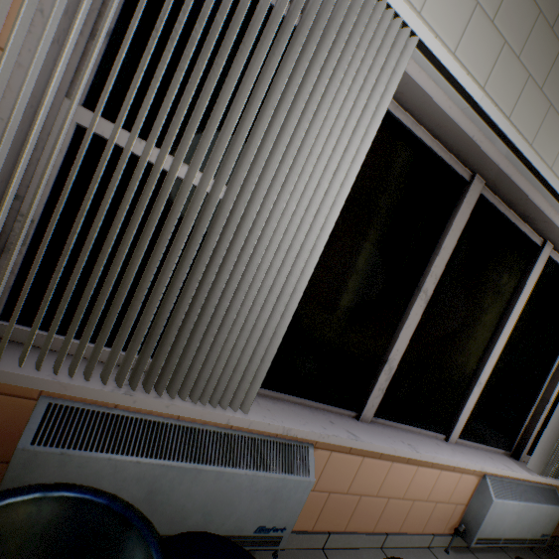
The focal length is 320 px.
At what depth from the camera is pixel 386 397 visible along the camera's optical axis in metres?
2.03

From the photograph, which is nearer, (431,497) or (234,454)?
(234,454)

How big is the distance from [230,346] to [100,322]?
530 millimetres

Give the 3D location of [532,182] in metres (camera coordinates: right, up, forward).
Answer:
(1.43, 0.55, 1.83)

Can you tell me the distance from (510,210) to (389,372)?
1.34 metres

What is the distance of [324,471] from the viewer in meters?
1.69

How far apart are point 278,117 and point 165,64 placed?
38 centimetres

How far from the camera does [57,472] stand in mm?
1029

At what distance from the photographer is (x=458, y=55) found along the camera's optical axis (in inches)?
60.0

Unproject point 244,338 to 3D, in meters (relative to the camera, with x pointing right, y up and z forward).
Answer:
(-0.13, -0.23, 1.21)

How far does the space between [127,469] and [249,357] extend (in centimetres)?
59

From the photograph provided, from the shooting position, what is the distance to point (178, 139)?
4.23ft

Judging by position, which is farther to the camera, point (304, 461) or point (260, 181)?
point (304, 461)

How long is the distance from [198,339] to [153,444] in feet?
1.50

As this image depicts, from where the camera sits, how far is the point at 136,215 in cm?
101

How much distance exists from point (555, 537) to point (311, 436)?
141 inches

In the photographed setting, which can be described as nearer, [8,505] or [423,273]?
[8,505]

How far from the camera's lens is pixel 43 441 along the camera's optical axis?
39.9 inches

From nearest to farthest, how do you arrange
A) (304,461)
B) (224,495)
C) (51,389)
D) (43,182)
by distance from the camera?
(43,182), (51,389), (224,495), (304,461)

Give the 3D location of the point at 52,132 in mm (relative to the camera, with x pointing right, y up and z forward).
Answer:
(-750, 481, 1073)

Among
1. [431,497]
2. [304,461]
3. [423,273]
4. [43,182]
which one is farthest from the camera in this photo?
[431,497]

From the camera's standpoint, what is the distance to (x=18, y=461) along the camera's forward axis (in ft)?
3.21

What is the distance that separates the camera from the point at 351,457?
1.76 metres
